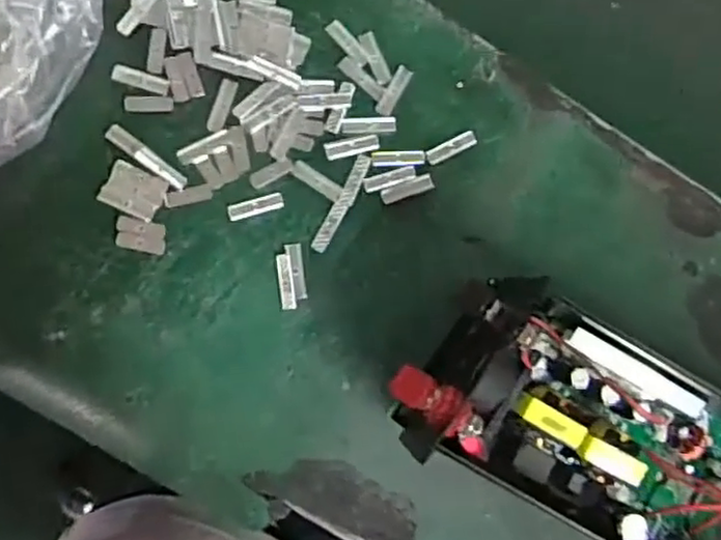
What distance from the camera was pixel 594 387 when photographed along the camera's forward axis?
38.4 centimetres

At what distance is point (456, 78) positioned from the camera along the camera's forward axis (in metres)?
0.418

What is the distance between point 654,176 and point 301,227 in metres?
0.216

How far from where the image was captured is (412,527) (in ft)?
1.304

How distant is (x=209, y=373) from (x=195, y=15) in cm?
19.6

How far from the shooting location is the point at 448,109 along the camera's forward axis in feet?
1.366

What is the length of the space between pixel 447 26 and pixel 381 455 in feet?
0.823

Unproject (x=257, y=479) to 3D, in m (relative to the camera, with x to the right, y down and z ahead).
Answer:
(-0.055, 0.113, 0.388)

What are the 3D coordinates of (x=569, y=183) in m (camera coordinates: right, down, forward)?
(0.123, -0.051, 0.424)

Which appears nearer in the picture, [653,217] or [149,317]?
[149,317]

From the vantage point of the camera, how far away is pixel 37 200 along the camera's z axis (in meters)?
0.383

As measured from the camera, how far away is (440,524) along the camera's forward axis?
0.399 metres

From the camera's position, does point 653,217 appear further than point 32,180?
Yes

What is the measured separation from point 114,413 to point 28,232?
10.6 cm

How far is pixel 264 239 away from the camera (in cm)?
39.8

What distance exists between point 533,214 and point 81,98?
261mm

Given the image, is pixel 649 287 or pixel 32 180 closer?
pixel 32 180

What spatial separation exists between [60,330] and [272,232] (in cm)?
12.3

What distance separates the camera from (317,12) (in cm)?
41.0

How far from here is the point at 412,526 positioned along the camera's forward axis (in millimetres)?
398

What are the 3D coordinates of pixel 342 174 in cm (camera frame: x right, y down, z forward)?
(-1.0, -5.4, 40.6)
